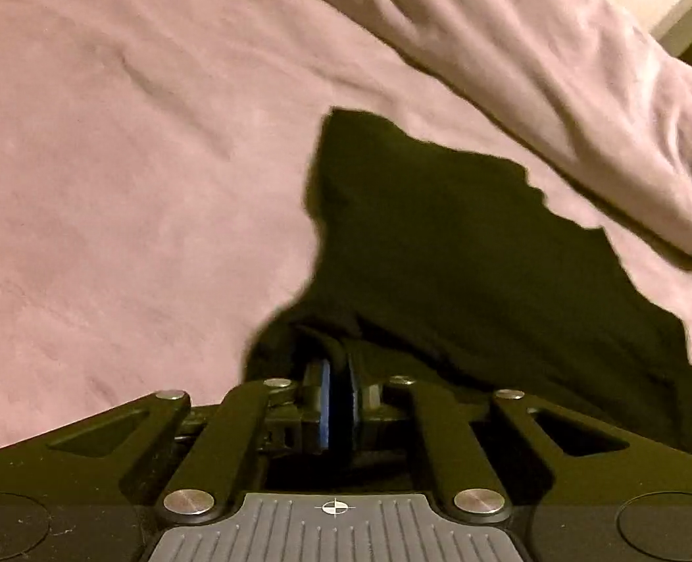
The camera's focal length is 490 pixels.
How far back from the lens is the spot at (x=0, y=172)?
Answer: 0.192 metres
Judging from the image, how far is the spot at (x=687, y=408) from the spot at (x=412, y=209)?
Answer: 0.349 metres
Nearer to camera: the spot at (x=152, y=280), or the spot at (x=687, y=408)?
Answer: the spot at (x=152, y=280)
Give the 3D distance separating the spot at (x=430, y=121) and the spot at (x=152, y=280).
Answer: 0.293 metres
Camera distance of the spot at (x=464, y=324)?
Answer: 0.281 metres
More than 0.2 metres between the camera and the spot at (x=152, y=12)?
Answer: yes
